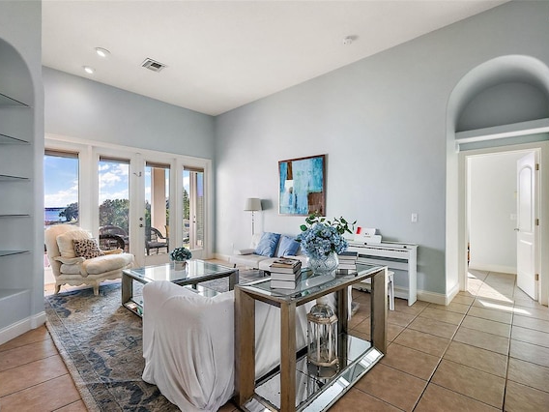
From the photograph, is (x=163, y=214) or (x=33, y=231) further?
(x=163, y=214)

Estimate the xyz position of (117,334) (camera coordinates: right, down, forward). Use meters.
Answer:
(-1.49, 1.22, 2.71)

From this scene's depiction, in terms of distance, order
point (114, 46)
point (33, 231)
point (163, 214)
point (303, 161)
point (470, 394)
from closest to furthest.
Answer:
point (470, 394) → point (33, 231) → point (114, 46) → point (303, 161) → point (163, 214)

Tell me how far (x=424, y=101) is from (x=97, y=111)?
5.12 metres

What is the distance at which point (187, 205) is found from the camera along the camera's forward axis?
6.22 m

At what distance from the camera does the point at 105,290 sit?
13.5ft

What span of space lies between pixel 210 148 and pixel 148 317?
504 cm

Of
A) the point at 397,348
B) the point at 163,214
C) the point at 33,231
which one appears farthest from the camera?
the point at 163,214

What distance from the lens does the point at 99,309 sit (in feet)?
11.1

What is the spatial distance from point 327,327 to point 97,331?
224 centimetres

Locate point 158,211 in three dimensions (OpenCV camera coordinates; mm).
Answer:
(-2360, 107, 5801)

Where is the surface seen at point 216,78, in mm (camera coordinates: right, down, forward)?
(-960, -2136, 4724)

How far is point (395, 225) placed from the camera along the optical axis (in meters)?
3.77

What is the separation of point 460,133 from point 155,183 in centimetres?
537

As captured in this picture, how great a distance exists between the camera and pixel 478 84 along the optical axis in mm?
3473

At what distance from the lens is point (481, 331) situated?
2.69 metres

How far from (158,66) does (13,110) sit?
2003 mm

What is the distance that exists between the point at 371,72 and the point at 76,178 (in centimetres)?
500

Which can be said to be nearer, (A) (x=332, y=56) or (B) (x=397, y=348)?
(B) (x=397, y=348)

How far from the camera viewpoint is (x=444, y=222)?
337 cm

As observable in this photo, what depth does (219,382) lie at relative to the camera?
1.69 m

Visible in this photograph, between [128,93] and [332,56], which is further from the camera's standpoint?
[128,93]

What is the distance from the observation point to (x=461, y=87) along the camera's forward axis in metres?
3.37
